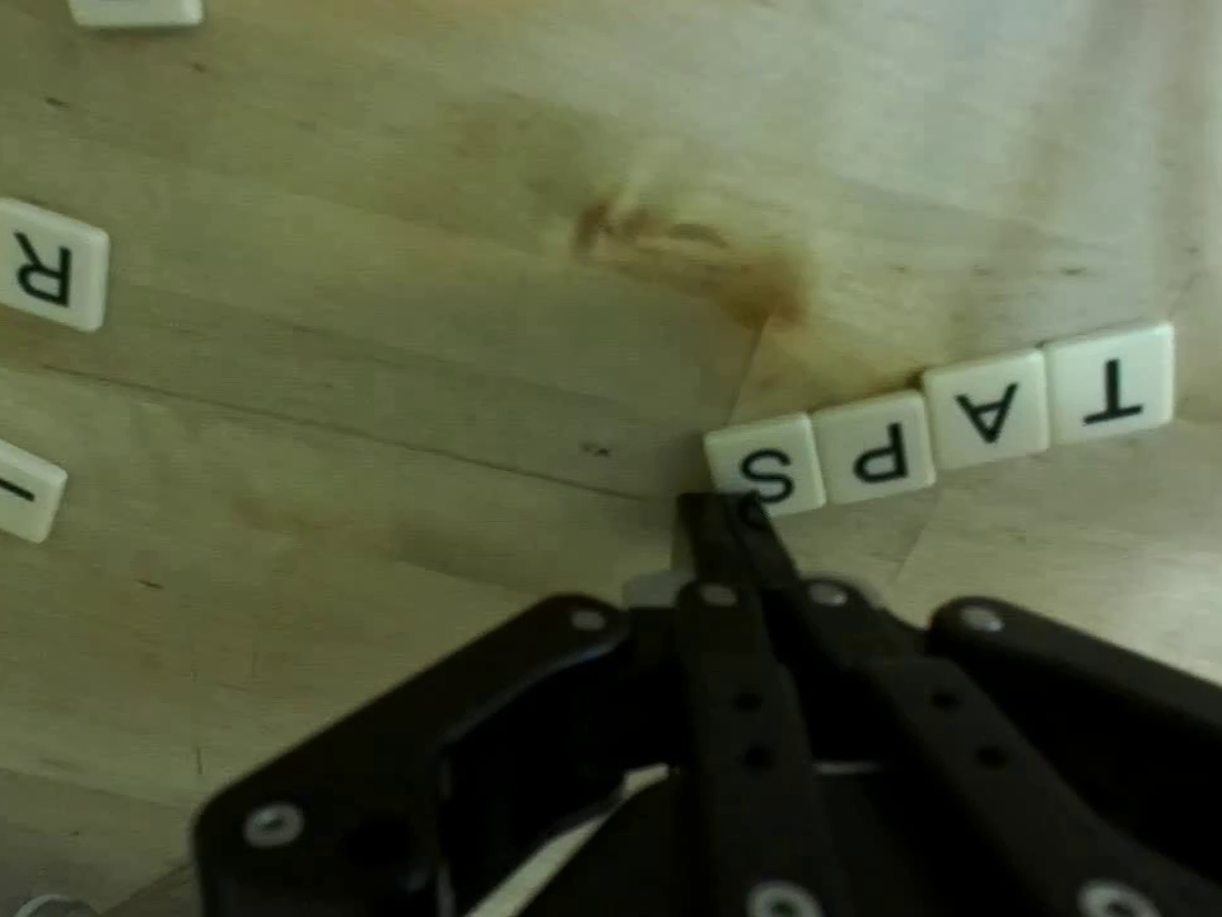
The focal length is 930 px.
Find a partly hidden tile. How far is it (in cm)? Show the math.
Location: (760, 454)
Edge pixels: (713, 480), (817, 458)
Apparent size = √((817 - 713)² + (480 - 458)²) = 106 px
Real size ≈ 1.9 cm
Depth = focal length · real size / apparent size = 930 · 1.9 / 106 = 16.7 cm
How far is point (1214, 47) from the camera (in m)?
0.130
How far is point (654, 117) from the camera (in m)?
0.142
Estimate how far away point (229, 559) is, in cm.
19.4
